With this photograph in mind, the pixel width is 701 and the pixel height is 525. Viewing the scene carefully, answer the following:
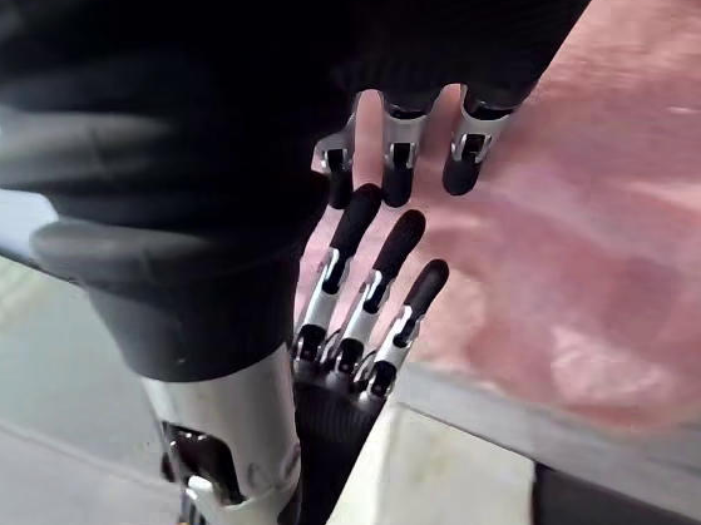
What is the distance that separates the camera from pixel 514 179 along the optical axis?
166 mm

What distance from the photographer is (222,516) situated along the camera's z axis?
9.6cm

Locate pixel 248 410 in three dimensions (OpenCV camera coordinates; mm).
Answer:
(-22, 32, 80)

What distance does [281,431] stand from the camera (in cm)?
9.1

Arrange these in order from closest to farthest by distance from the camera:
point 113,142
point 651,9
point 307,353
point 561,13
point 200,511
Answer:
1. point 113,142
2. point 561,13
3. point 200,511
4. point 651,9
5. point 307,353

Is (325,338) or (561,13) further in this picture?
(325,338)

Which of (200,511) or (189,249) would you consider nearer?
(189,249)

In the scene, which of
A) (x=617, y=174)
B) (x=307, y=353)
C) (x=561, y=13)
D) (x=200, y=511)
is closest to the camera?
(x=561, y=13)

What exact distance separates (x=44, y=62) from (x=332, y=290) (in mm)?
151

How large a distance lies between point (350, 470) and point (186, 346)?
0.493 ft

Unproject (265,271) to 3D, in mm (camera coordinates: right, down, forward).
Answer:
(-15, 2, 66)

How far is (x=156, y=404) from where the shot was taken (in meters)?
0.077

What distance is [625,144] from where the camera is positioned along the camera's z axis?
14.6 centimetres

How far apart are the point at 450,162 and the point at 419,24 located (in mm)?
94

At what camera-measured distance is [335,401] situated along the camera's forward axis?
0.187 metres

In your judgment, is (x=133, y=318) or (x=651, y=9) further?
(x=651, y=9)

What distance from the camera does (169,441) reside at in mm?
82

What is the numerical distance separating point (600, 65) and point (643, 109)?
0.023 m

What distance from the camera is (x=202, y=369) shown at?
7.1 cm

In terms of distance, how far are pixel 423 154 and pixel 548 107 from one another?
0.158ft

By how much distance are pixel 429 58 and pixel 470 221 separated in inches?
5.15

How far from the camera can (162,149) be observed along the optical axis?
1.77 inches

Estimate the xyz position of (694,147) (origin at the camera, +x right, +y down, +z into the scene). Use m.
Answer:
(0.124, -0.042, 0.140)
